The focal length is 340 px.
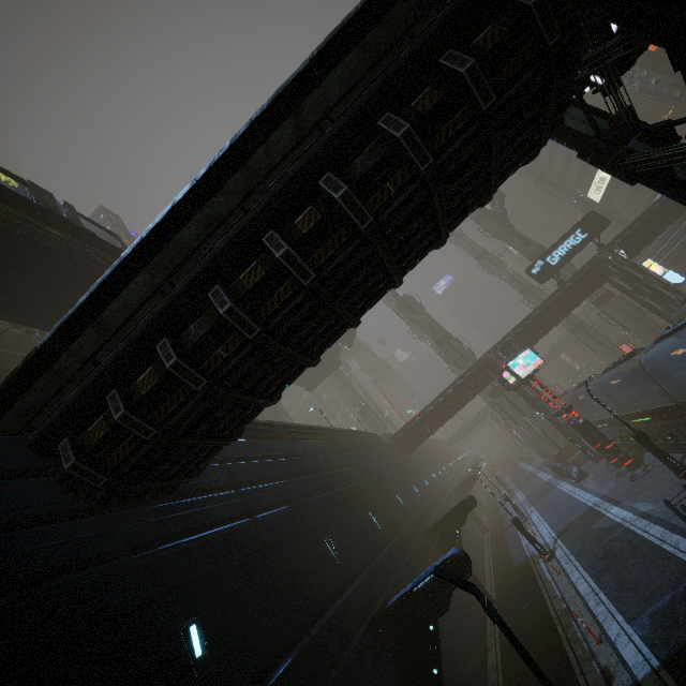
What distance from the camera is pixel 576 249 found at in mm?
29828

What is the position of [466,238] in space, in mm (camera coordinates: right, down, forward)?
(20968, -17700, 58094)

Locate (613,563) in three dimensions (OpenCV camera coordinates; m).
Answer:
(11.27, 9.18, 14.29)

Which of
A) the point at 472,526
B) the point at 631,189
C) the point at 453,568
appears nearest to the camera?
the point at 453,568

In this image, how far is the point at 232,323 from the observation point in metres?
5.81

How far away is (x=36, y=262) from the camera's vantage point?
1476 centimetres

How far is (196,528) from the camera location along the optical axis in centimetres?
816

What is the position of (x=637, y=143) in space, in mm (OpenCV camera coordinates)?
(5998, -4075, 6992)

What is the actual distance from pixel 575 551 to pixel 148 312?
22.4 meters

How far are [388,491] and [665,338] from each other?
16.9 metres

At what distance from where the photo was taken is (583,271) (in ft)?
108

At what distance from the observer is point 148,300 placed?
6.41m

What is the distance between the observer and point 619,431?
26391 millimetres

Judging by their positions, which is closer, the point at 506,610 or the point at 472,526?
the point at 506,610

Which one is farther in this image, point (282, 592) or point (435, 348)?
point (435, 348)

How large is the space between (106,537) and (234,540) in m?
3.19

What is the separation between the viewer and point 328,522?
13.5 metres

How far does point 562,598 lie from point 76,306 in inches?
805

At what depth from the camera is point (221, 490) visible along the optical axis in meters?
9.95

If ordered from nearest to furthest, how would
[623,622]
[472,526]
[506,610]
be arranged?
[623,622] < [506,610] < [472,526]

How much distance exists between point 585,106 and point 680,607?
13.7 meters

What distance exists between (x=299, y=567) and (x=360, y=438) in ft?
56.4

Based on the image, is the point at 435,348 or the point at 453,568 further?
the point at 435,348
